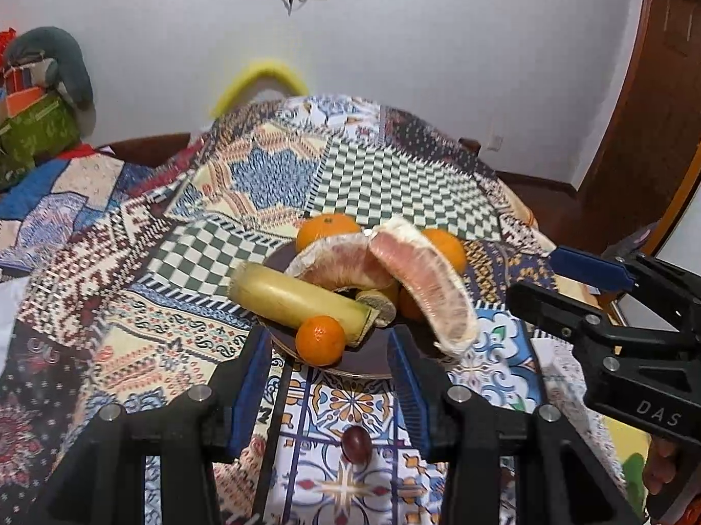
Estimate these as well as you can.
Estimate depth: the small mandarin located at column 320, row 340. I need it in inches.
7.6

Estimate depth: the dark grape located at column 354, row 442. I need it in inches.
6.9

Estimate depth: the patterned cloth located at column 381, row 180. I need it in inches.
17.8

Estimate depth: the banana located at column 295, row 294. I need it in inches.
8.9

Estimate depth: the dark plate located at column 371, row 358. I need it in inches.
8.9

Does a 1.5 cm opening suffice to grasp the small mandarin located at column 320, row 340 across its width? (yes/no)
no

